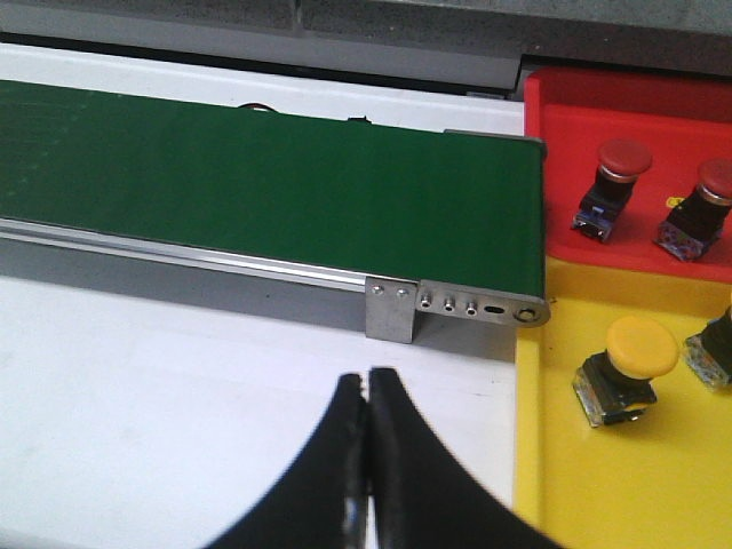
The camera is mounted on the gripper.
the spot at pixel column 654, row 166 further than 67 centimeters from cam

No

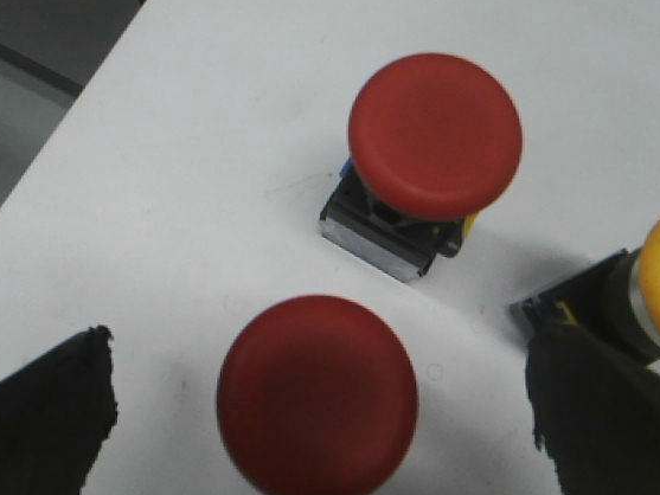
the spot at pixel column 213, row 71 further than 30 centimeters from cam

No

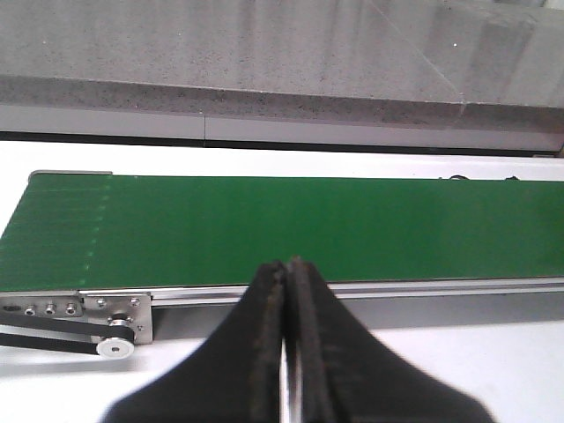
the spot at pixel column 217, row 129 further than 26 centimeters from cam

Yes

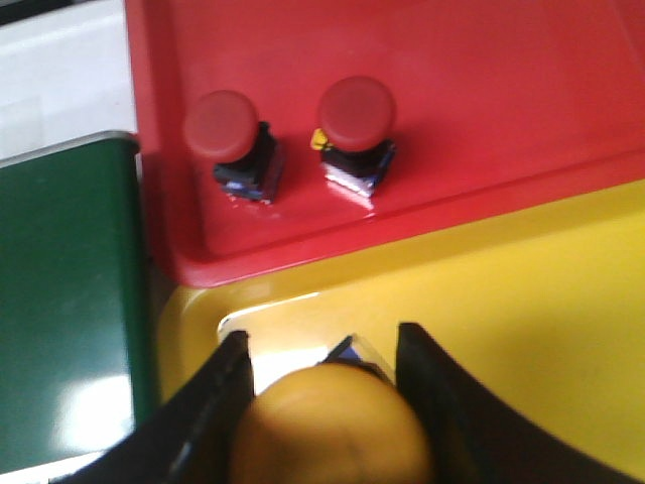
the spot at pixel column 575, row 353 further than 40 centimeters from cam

No

